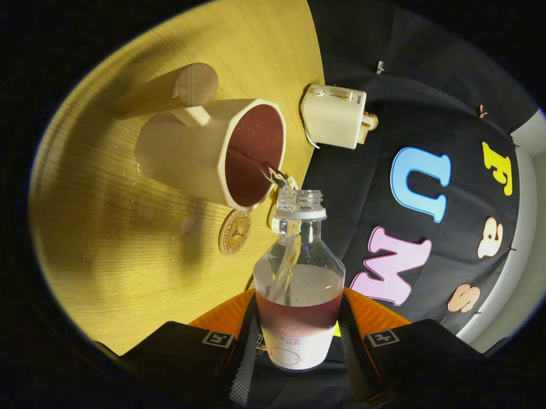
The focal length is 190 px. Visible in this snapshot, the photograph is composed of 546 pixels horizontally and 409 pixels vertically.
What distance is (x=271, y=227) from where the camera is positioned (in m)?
0.424

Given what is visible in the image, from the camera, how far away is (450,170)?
1.749 feet

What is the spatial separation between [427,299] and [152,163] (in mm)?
1009

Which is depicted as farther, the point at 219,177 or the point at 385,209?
the point at 385,209

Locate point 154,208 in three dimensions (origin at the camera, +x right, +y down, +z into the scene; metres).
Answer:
(-0.115, 0.003, 0.155)

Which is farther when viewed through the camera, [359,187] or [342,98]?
[359,187]

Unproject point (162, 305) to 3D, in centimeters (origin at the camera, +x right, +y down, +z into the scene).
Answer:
(-13.5, 12.9, 15.6)

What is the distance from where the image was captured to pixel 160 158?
0.100 m

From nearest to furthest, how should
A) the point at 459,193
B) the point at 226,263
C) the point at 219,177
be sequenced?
the point at 219,177, the point at 226,263, the point at 459,193

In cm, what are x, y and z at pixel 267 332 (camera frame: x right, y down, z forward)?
(-0.9, 10.5, 10.5)

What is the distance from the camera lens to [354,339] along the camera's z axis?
0.204 ft

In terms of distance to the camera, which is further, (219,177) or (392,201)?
(392,201)

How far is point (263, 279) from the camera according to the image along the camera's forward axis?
0.102 meters

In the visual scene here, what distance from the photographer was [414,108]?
60.4 centimetres

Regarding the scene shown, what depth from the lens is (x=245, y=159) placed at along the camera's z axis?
0.145 metres

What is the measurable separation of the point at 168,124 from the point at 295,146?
1.419ft

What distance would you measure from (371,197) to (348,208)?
10.4 cm

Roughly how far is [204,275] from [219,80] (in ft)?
0.970

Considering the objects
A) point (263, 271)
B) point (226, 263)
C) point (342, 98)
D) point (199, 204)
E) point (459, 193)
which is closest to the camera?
point (263, 271)

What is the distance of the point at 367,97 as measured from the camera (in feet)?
2.245

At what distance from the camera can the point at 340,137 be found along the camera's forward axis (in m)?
0.473

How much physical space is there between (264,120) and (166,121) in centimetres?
6.8

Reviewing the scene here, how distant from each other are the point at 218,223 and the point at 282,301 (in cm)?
17.7
